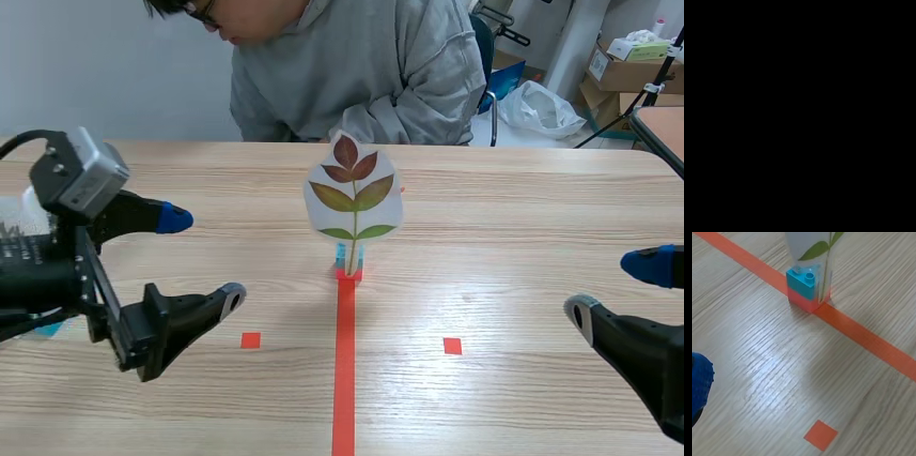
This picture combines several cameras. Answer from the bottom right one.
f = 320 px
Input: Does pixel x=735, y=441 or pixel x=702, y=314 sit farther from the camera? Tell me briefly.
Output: pixel x=702, y=314
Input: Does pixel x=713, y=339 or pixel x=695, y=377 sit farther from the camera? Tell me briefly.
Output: pixel x=713, y=339
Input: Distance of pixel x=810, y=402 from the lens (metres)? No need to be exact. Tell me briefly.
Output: 0.27 m or so.
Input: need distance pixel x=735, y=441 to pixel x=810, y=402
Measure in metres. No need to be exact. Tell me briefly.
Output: 0.07 m
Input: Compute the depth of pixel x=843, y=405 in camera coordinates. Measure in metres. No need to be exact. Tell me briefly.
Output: It's 0.27 m away.
